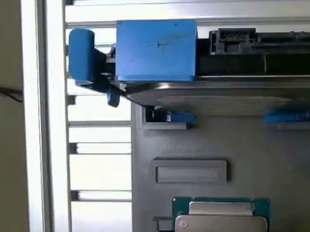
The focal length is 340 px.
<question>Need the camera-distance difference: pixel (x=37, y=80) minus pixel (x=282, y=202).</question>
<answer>39 mm</answer>
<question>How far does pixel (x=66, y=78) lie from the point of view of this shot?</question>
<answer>281 mm</answer>
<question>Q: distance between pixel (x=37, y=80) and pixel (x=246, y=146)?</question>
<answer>172 mm</answer>
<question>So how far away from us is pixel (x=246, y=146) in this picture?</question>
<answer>246 mm</answer>
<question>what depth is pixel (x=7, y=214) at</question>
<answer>1161 mm</answer>
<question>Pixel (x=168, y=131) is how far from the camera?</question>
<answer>256 mm</answer>
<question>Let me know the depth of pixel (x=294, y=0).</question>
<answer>250 mm</answer>
